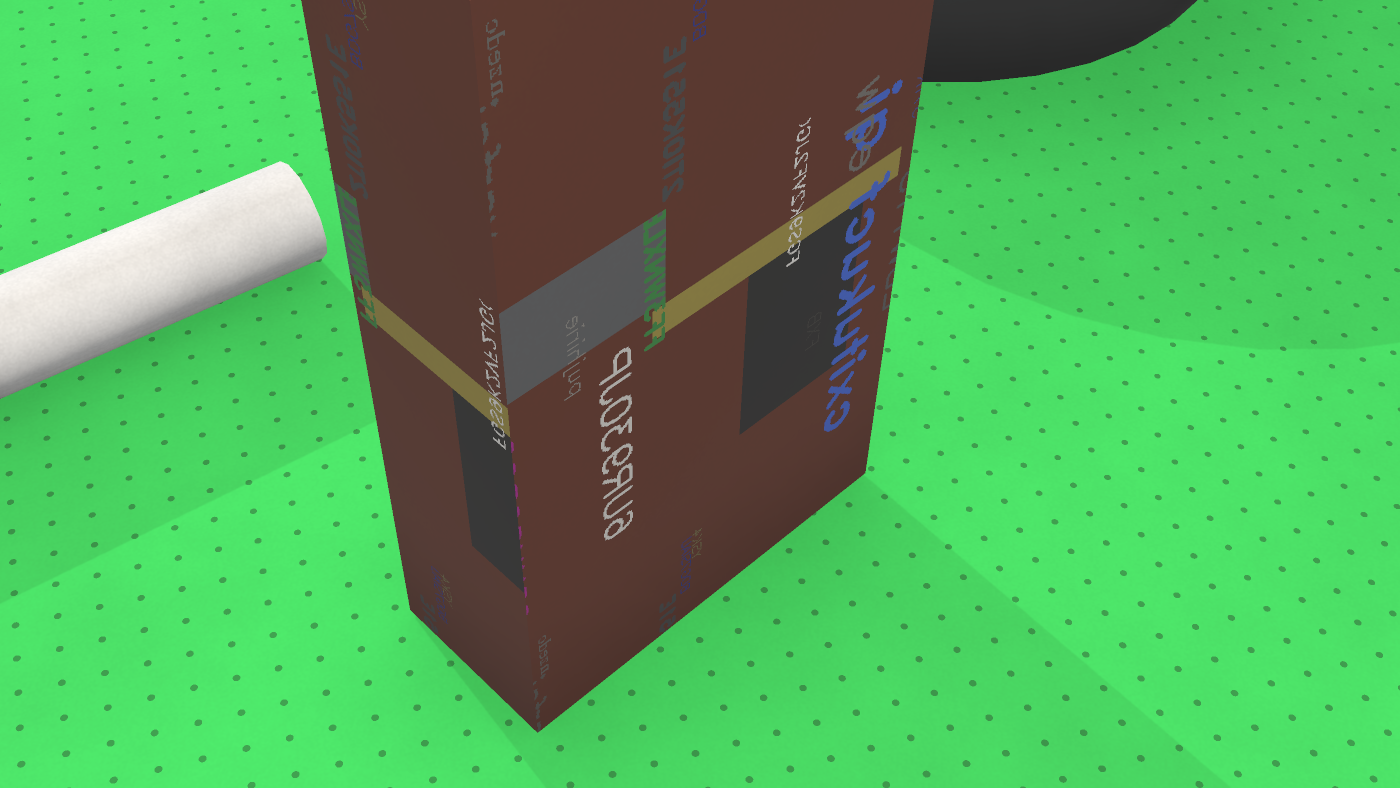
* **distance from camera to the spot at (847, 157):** 29.5 cm
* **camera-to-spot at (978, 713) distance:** 33.8 cm
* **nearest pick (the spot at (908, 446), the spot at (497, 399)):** the spot at (497, 399)
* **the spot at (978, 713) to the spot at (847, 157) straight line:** 11.6 cm
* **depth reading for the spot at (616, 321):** 27.1 cm
